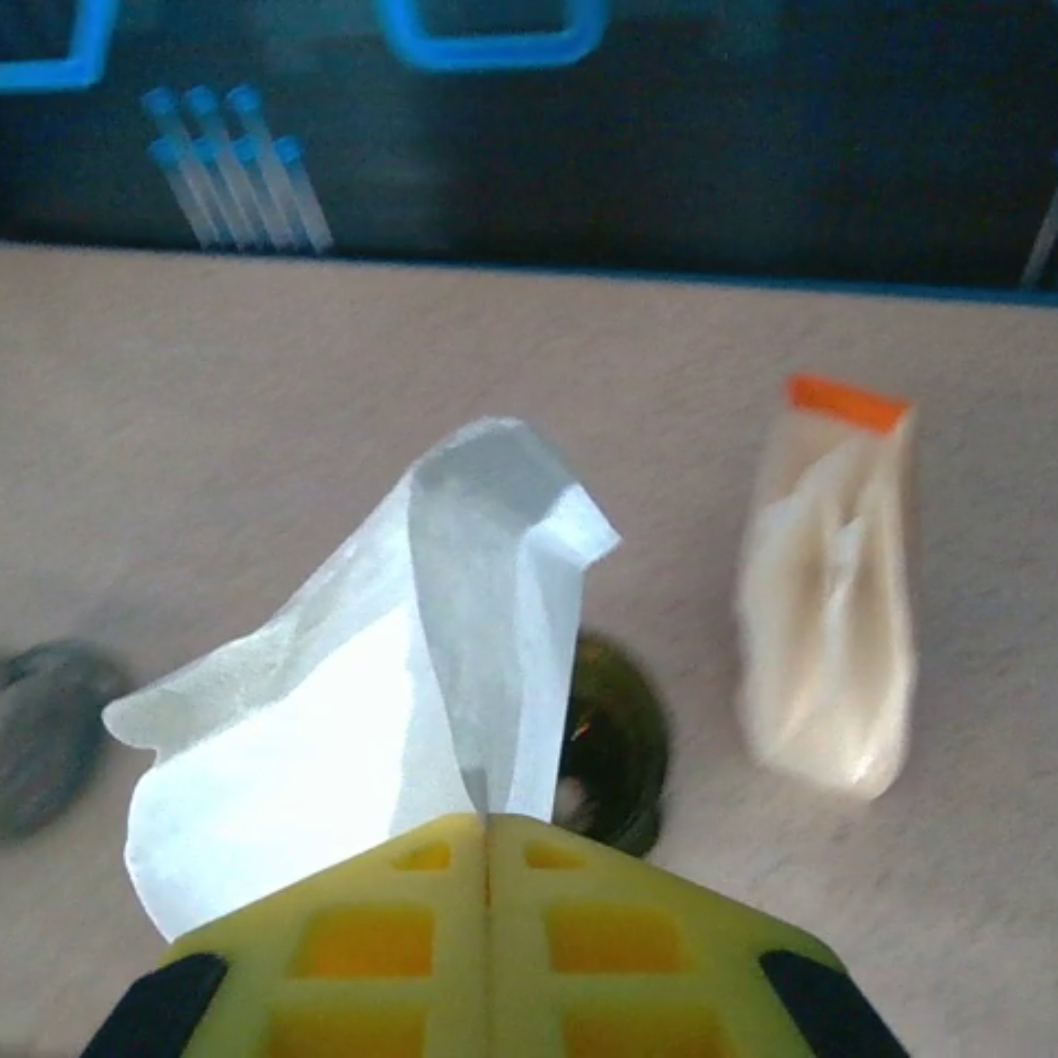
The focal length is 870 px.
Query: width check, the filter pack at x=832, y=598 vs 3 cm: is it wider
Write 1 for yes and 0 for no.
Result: 1
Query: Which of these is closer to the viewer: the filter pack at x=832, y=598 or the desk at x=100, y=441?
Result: Pretty sure it's the filter pack.
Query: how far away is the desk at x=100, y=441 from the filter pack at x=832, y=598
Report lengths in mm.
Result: approx 510 mm
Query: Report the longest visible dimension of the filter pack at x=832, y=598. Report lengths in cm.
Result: About 18.1 cm.
